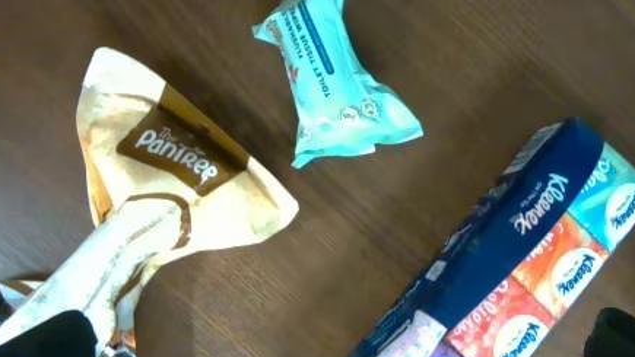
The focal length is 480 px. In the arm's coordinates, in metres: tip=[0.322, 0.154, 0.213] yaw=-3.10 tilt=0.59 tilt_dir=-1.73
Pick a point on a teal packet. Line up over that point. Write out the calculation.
Teal packet: at (353, 115)
Where the gripper would land: (312, 260)
Offset right in the picture: about 0.022 m
Offset up in the picture: about 0.089 m
Picture right, in the arm's axes = (cos(yaw), sin(yaw)) = (cos(-3.10), sin(-3.10)) = (-0.999, -0.042)
Picture up, in the arm's axes = (-sin(yaw), cos(yaw)) = (0.042, -0.999)
Move = offset right * picture right + offset up * picture up = 0.022 * (-0.999, -0.042) + 0.089 * (0.042, -0.999) = (-0.018, -0.090) m
New position = tip + move = (0.322, 0.154) + (-0.018, -0.090) = (0.304, 0.064) m
Length of the move = sqrt((-0.018)^2 + (-0.090)^2) = 0.092 m
Lined up to begin with (within 0.02 m)? 0.092 >= 0.02, so no
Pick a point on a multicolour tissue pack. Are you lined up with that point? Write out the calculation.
Multicolour tissue pack: at (454, 338)
Where the gripper would land: (312, 260)
Offset right in the picture: about 0.078 m
Offset up in the picture: about -0.039 m
Picture right, in the arm's axes = (cos(yaw), sin(yaw)) = (cos(-3.10), sin(-3.10)) = (-0.999, -0.042)
Picture up, in the arm's axes = (-sin(yaw), cos(yaw)) = (0.042, -0.999)
Move = offset right * picture right + offset up * picture up = 0.078 * (-0.999, -0.042) + (-0.039) * (0.042, -0.999) = (-0.080, 0.036) m
New position = tip + move = (0.322, 0.154) + (-0.080, 0.036) = (0.242, 0.190) m
Length of the move = sqrt((-0.080)^2 + 0.036^2) = 0.088 m
Lined up (within 0.02 m)? 0.088 >= 0.02, so no
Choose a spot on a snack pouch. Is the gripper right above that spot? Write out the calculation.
Snack pouch: at (186, 195)
Where the gripper would land: (312, 260)
Offset right in the picture: about -0.074 m
Offset up in the picture: about 0.039 m
Picture right, in the arm's axes = (cos(yaw), sin(yaw)) = (cos(-3.10), sin(-3.10)) = (-0.999, -0.042)
Picture up, in the arm's axes = (-sin(yaw), cos(yaw)) = (0.042, -0.999)
Move = offset right * picture right + offset up * picture up = -0.074 * (-0.999, -0.042) + 0.039 * (0.042, -0.999) = (0.076, -0.036) m
New position = tip + move = (0.322, 0.154) + (0.076, -0.036) = (0.398, 0.118) m
Length of the move = sqrt(0.076^2 + (-0.036)^2) = 0.084 m
Lined up (within 0.02 m)? 0.084 >= 0.02, so no
